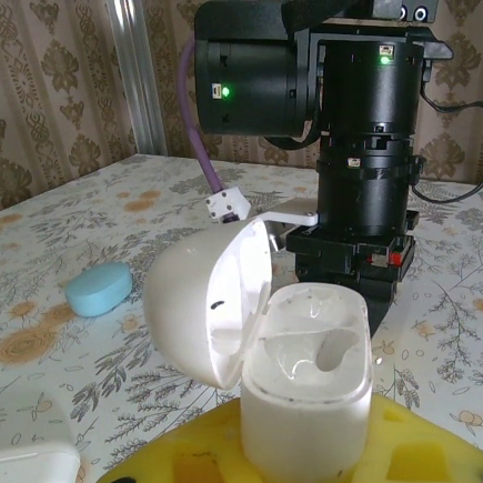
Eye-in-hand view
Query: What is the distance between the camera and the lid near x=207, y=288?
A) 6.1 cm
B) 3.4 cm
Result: A) 6.1 cm
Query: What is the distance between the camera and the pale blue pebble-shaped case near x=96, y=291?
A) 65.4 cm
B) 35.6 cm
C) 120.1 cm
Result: B) 35.6 cm
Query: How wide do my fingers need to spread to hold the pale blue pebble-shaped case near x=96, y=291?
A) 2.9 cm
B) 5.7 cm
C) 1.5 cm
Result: B) 5.7 cm
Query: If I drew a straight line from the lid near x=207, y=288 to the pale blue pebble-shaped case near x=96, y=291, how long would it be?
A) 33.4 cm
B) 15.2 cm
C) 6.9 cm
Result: A) 33.4 cm
